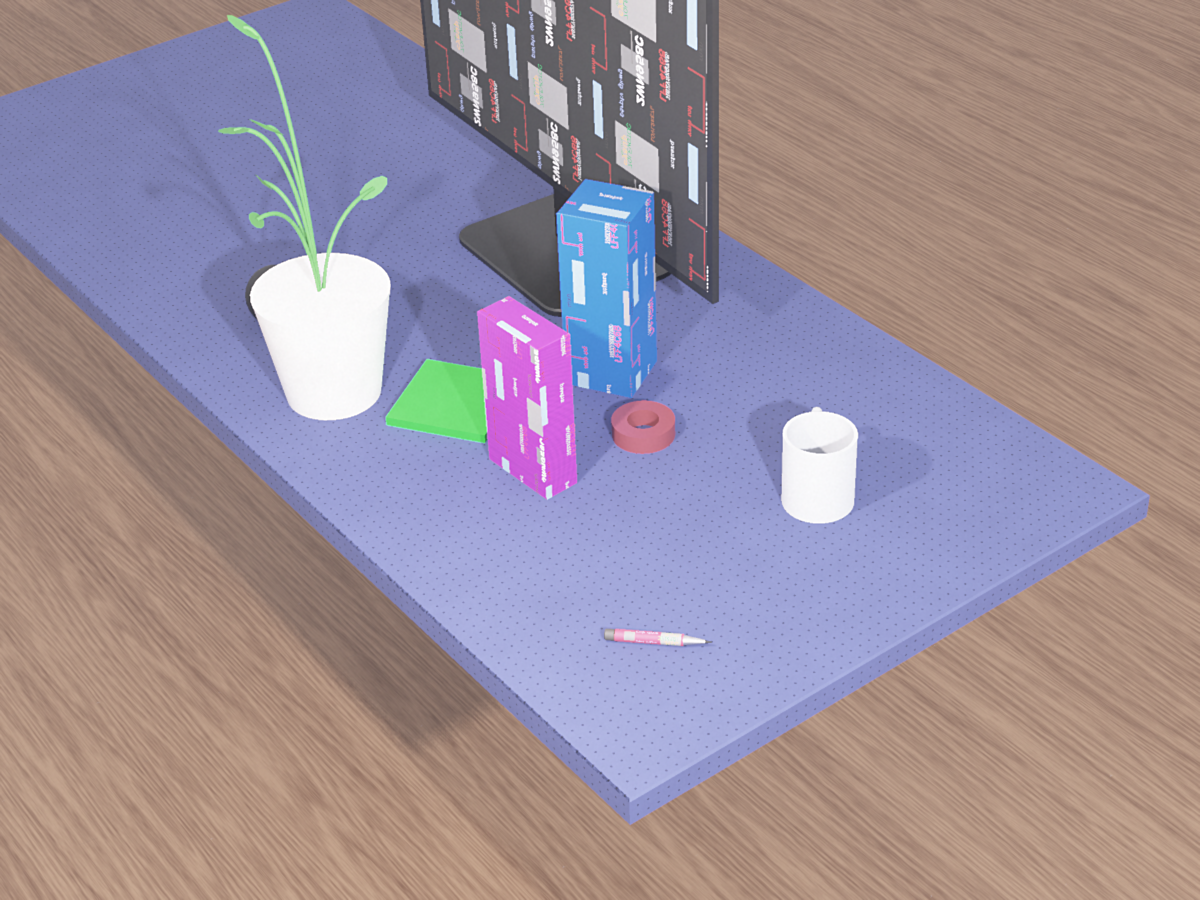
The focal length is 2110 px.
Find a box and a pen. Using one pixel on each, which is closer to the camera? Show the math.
Box: pixel (608, 285), depth ≈ 209.0 cm
Pen: pixel (651, 637), depth ≈ 186.0 cm
Depths: 186.0 < 209.0
Answer: pen
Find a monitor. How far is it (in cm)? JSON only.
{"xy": [588, 120], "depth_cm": 222.2}
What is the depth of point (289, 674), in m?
2.92
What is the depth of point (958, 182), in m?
3.93
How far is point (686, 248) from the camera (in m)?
2.15
